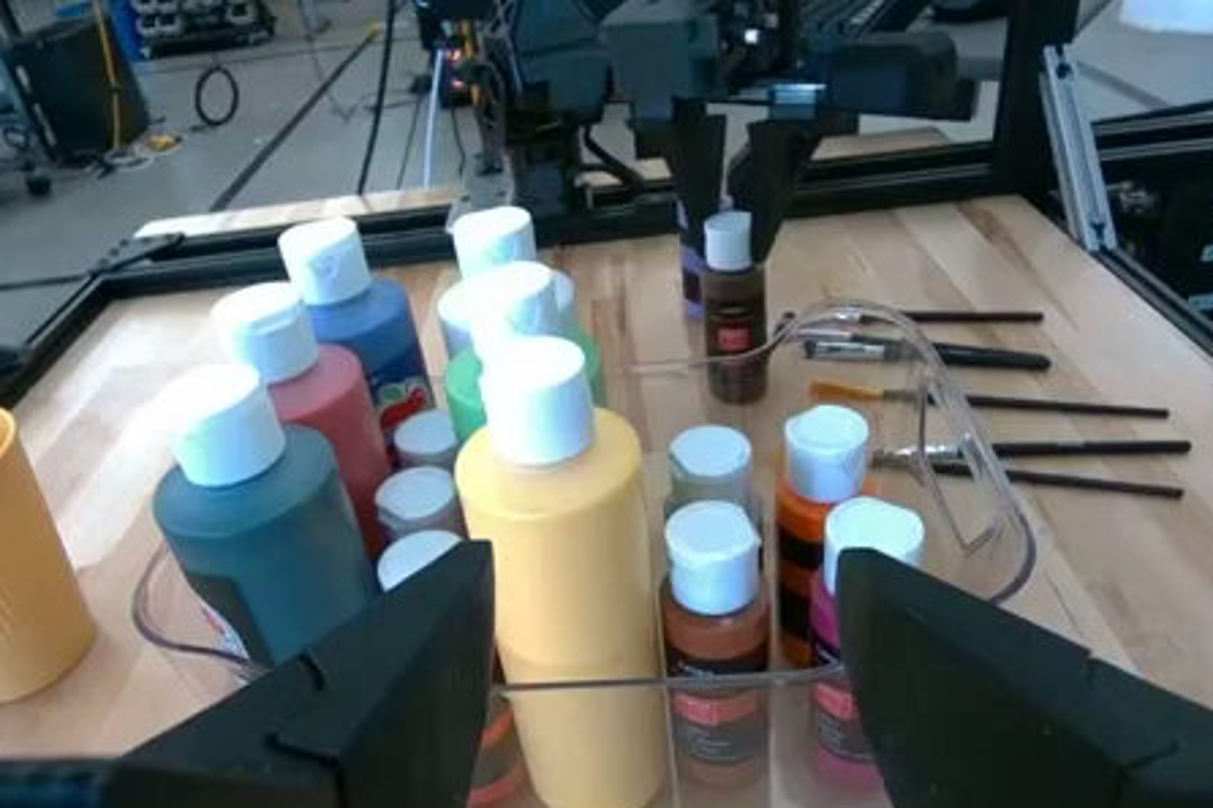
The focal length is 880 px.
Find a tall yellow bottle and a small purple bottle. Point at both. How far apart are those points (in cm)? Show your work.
Tall yellow bottle: pixel (545, 472), depth ≈ 21.8 cm
Small purple bottle: pixel (357, 306), depth ≈ 31.3 cm
Gap in the image plane ≈ 9.0 cm
Depth gap = 31.3 − 21.8 = 9.5 cm
Total distance = √(gap in the image plane² + depth gap²) = √(9.0² + 9.5²) = 13.1 cm
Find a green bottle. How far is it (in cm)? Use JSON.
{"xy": [509, 295], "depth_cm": 25.3}
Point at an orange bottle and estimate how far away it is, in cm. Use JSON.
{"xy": [825, 431], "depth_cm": 28.6}
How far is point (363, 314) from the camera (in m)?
0.312
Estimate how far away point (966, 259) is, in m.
0.598
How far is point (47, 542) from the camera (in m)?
0.354
